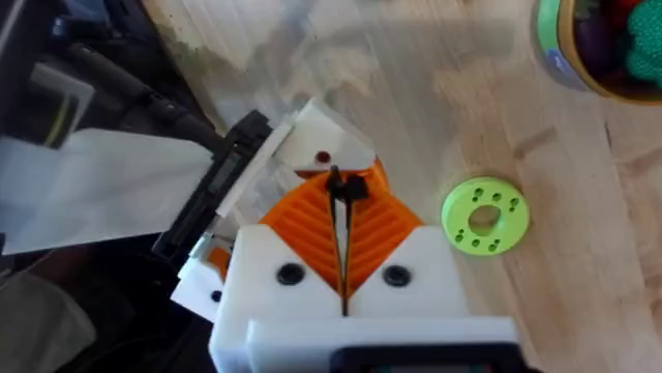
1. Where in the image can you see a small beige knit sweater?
no small beige knit sweater visible
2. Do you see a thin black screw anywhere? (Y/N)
Y
